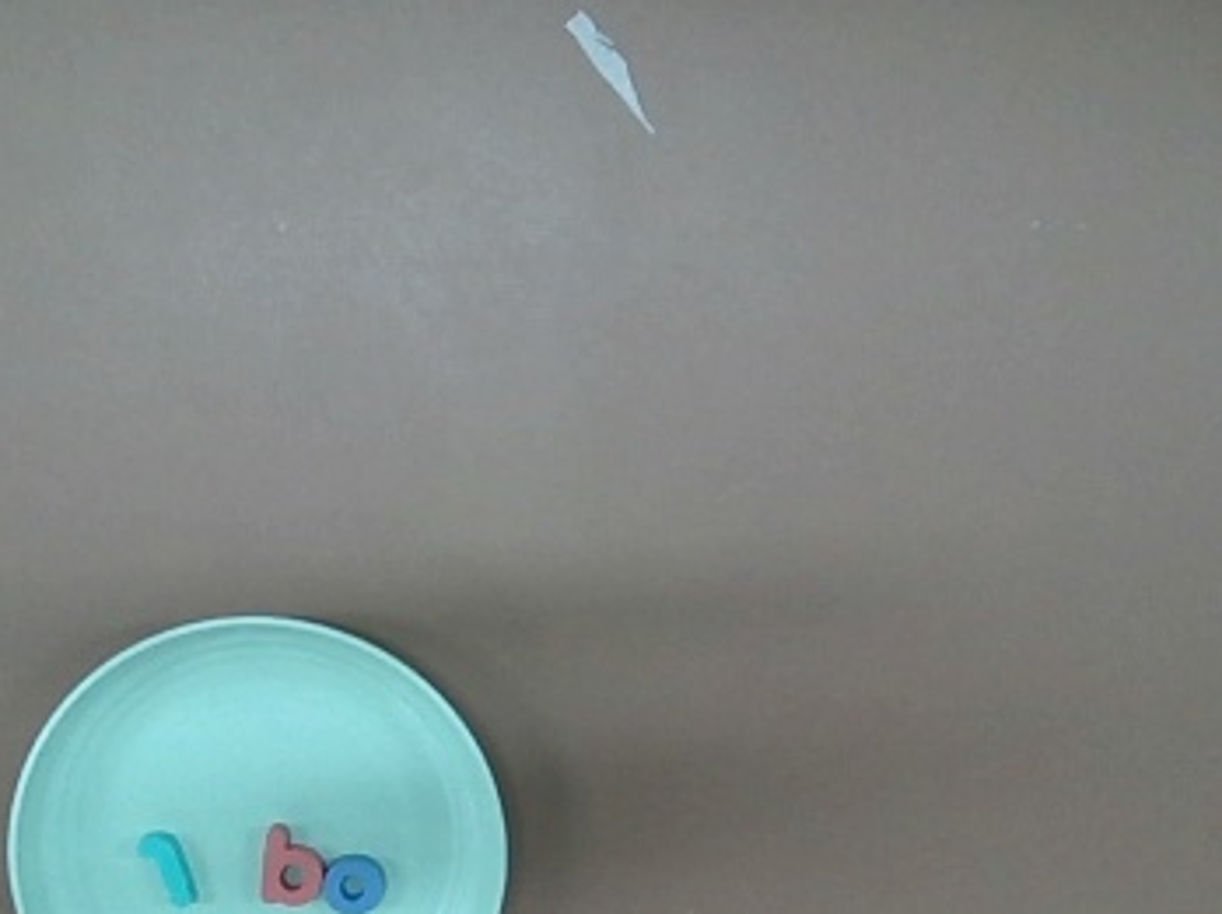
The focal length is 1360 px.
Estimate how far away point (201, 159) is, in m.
0.53
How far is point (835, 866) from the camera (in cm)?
57.9
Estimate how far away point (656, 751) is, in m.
0.57
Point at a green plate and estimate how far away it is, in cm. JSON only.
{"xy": [236, 726], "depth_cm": 55.3}
